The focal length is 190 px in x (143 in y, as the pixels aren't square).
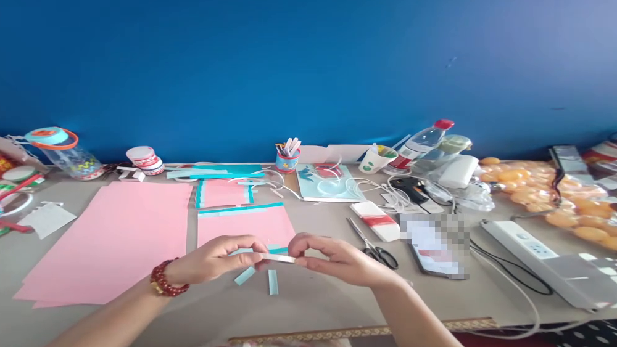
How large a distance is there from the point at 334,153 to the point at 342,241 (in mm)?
384

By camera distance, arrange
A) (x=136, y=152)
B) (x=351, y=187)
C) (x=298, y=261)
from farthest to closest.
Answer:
(x=351, y=187)
(x=136, y=152)
(x=298, y=261)

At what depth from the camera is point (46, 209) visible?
0.985 feet

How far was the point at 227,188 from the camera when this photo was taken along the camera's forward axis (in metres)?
0.48

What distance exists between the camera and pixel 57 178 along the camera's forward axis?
0.36 m

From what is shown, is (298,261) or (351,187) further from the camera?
(351,187)

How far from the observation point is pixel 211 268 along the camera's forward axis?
222 millimetres

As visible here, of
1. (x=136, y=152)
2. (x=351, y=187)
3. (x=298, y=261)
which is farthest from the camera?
(x=351, y=187)

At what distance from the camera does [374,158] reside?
24.79 inches

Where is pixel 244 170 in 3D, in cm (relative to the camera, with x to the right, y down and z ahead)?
(-18.9, -1.1, 55.5)

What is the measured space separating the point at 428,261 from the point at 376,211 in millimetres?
147

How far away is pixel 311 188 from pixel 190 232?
0.34m

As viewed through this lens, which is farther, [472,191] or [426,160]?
[426,160]

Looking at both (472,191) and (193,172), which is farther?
(472,191)

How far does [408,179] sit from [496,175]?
28.5 centimetres

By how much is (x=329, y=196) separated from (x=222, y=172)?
30.9 cm

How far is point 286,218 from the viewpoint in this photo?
0.47m

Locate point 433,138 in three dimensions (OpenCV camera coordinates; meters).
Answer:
(0.311, -0.124, 0.624)

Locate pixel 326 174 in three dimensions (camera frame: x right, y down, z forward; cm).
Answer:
(4.7, 0.2, 61.9)

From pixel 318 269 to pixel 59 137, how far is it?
1.989ft

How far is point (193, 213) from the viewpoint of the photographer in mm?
411

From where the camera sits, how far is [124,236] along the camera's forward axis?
1.053 ft

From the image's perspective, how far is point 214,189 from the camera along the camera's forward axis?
0.47m
